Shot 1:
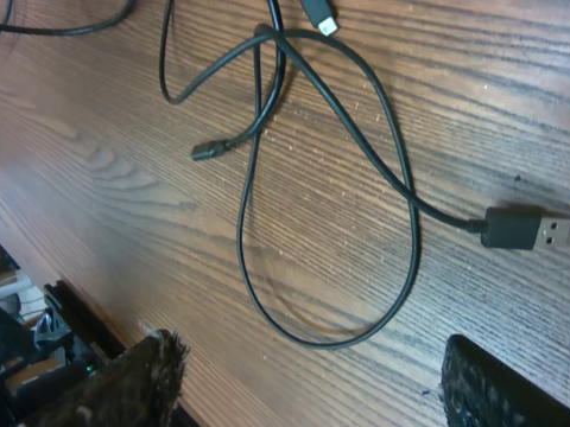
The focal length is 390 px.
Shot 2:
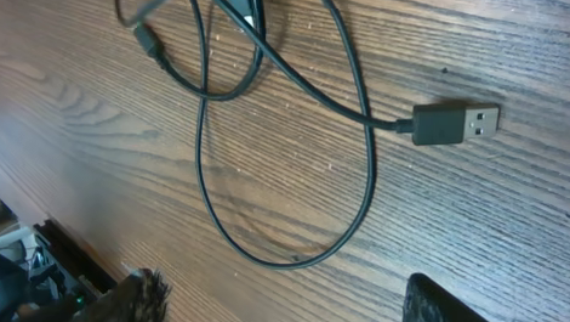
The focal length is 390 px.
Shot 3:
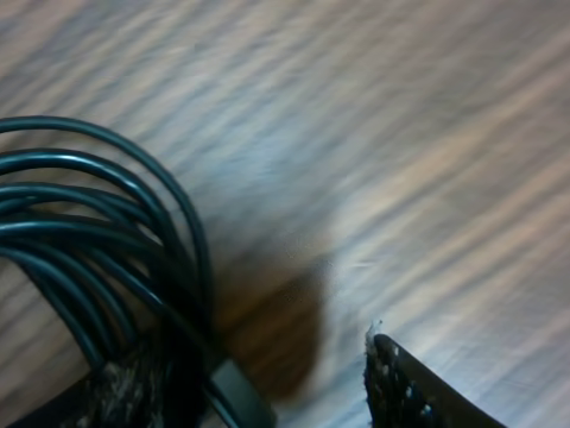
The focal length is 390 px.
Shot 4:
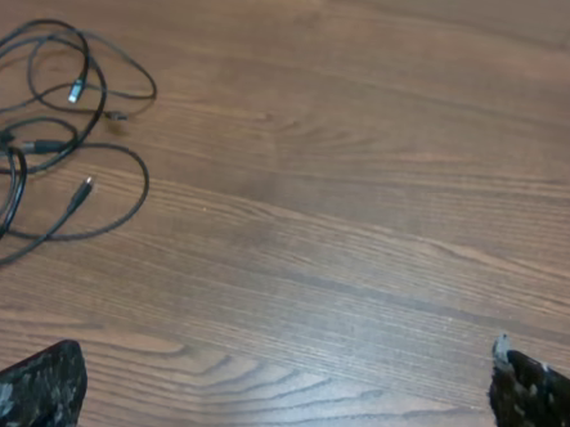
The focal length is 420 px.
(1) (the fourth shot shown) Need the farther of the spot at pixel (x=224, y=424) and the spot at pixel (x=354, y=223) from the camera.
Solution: The spot at pixel (x=354, y=223)
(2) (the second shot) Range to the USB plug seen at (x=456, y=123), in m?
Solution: 0.146m
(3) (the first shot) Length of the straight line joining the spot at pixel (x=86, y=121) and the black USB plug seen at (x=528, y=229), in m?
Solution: 0.374m
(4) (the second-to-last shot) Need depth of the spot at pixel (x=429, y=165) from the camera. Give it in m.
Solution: 0.121m
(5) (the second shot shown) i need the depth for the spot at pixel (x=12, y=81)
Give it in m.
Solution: 0.451m
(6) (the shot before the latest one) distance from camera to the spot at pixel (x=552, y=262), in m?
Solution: 0.124m
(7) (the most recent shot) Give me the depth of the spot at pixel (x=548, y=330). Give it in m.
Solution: 0.411m
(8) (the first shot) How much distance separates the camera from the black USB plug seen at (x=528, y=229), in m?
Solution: 0.135m
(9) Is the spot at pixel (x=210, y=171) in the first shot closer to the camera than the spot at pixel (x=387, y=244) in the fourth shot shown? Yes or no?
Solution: Yes
